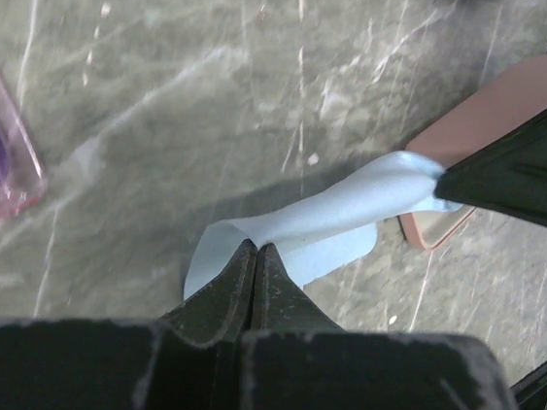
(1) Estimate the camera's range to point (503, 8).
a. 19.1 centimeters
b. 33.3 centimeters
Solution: b
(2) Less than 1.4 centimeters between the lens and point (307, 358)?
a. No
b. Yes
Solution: a
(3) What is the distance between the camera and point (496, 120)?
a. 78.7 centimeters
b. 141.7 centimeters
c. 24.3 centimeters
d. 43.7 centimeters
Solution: c
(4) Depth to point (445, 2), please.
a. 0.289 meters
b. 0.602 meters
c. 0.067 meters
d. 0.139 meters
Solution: a
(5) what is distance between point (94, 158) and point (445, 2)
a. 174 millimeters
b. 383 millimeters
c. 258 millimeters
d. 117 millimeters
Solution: c
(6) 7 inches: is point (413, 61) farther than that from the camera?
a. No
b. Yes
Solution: b
